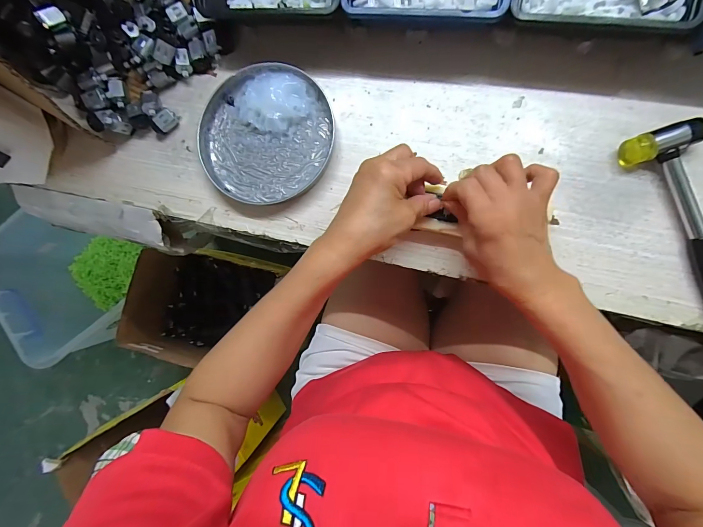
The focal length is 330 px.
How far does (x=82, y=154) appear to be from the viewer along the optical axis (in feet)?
1.32

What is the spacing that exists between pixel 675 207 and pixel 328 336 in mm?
403

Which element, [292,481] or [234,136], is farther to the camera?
[234,136]

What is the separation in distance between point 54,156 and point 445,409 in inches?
19.69

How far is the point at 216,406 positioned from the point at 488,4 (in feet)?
1.35

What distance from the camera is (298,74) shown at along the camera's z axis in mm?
340

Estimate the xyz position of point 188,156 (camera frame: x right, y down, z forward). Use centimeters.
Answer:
(-18.5, -12.1, 37.3)

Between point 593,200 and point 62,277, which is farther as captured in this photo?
point 62,277

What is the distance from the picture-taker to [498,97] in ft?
1.08

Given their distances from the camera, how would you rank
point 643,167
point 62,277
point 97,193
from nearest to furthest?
point 643,167
point 97,193
point 62,277

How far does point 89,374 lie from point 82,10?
119.8 cm

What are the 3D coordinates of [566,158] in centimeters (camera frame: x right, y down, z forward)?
(20.7, -10.1, 31.9)

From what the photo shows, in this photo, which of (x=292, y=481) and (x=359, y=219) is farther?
(x=359, y=219)

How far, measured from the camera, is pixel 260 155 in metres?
0.36

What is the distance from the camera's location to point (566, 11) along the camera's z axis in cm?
28.1

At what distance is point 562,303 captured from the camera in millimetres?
256

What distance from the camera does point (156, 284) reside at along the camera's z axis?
0.73 meters

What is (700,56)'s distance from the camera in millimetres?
307

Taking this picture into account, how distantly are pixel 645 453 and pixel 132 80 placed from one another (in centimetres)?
59.4

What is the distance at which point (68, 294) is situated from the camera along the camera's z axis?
1.02 metres

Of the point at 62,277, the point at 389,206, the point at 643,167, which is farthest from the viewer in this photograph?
the point at 62,277

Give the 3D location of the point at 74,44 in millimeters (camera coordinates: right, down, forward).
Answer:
(-298, -236, 355)
